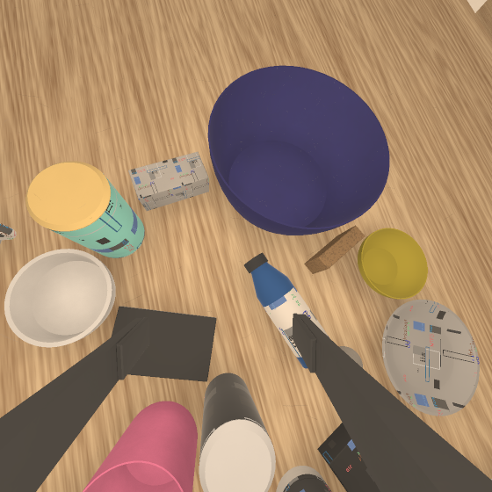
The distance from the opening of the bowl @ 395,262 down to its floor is 1.2 in.
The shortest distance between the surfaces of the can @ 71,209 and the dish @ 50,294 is 0.2 in.
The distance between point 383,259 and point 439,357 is 6.0 in.
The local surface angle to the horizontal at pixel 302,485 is 90 degrees.
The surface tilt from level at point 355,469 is 0 degrees.
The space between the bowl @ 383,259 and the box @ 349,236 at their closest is 0.4 in.
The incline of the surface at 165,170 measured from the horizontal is 0 degrees.
